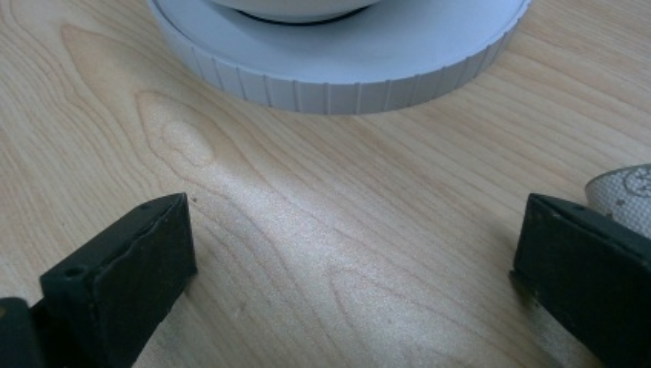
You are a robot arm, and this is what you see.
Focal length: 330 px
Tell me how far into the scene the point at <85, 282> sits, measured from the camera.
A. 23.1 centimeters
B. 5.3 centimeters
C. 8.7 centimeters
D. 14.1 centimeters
B. 5.3 centimeters
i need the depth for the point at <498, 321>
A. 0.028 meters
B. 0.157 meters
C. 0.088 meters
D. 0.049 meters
C. 0.088 meters
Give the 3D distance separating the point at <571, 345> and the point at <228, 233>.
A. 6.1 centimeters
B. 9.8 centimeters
B. 9.8 centimeters
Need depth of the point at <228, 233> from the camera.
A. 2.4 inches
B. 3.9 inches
B. 3.9 inches
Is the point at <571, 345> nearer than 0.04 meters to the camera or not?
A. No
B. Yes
A. No
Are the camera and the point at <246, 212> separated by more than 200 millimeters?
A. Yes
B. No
B. No
